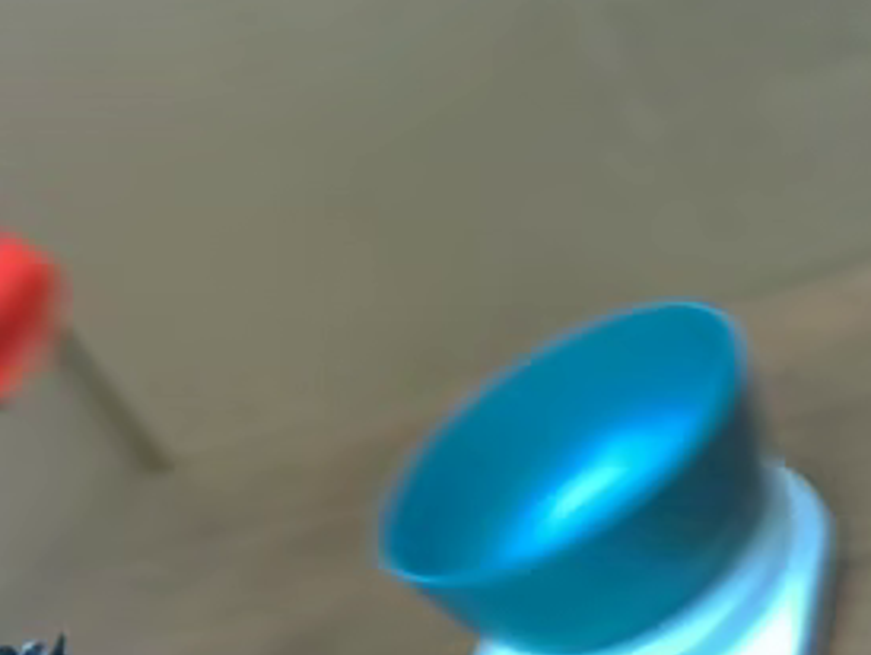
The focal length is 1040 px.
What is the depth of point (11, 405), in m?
0.99
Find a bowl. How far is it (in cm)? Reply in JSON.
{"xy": [557, 484], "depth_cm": 48.8}
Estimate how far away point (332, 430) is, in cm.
91.2
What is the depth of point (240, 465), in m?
0.96
